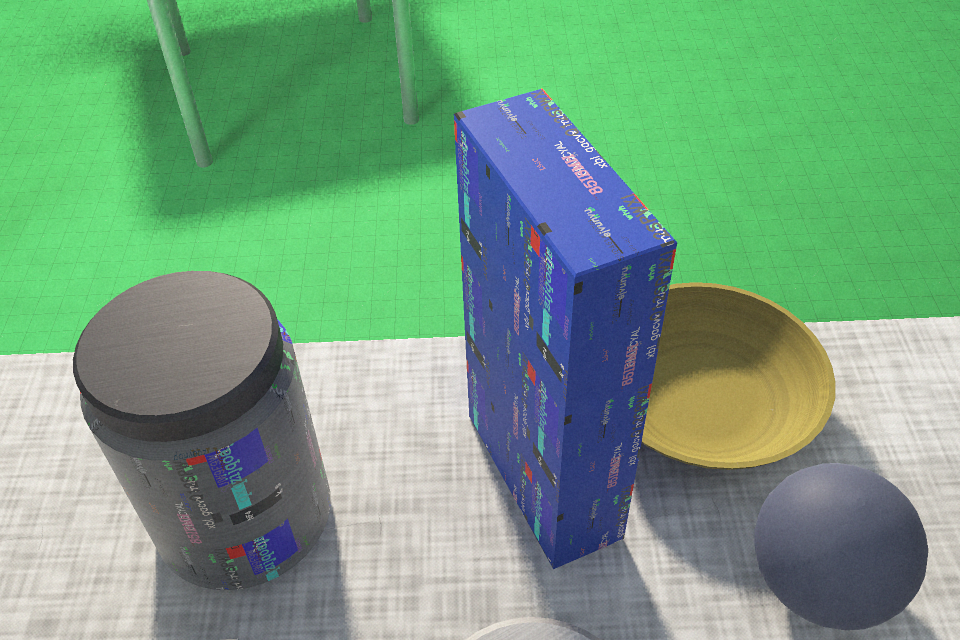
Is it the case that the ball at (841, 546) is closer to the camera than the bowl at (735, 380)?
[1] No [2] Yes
2
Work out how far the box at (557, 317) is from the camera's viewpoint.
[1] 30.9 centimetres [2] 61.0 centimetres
1
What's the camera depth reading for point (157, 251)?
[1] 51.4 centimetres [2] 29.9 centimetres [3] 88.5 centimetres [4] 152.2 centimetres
4
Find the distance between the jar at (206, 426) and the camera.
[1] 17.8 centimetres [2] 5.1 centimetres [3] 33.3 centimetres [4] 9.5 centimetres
3
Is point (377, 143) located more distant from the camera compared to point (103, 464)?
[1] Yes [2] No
1
